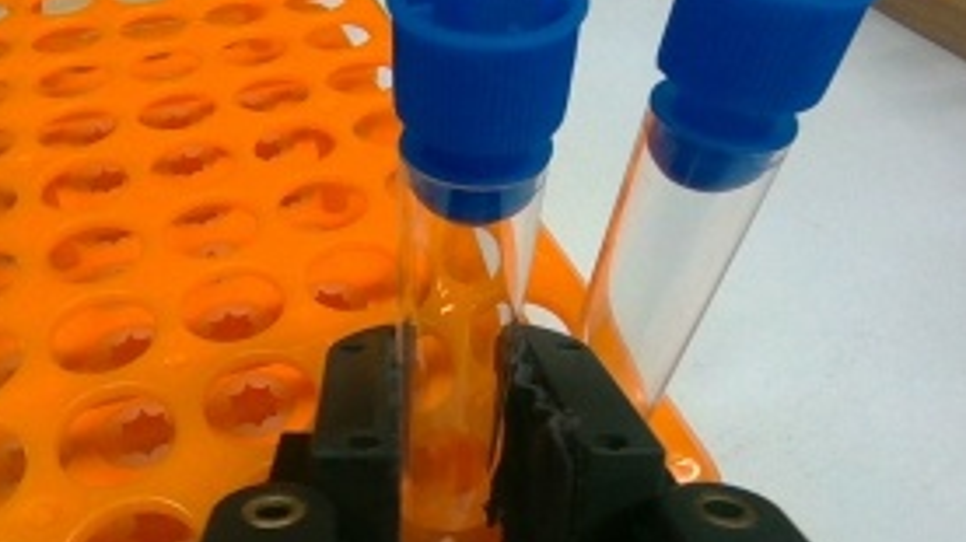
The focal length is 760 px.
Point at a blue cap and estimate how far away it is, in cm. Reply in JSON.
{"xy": [488, 8], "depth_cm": 5.8}
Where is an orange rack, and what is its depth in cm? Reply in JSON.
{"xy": [138, 257], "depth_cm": 14.5}
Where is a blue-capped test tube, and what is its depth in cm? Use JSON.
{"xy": [771, 1], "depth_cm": 6.1}
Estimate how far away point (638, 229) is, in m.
0.085
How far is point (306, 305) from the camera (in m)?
0.135
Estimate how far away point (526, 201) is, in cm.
6.4
